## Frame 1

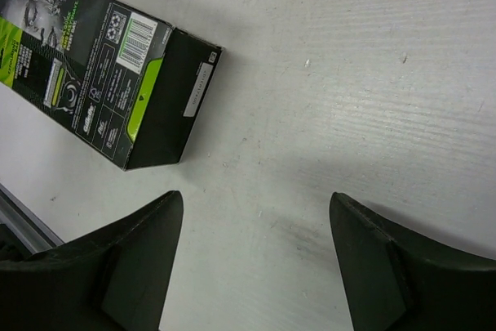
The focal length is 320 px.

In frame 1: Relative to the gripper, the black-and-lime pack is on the left.
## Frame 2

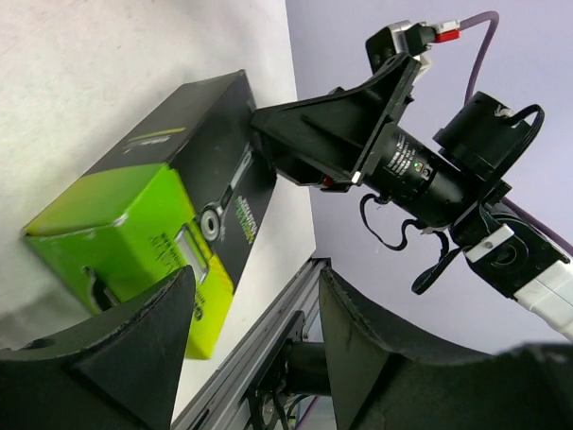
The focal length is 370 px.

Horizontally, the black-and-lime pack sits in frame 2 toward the left.
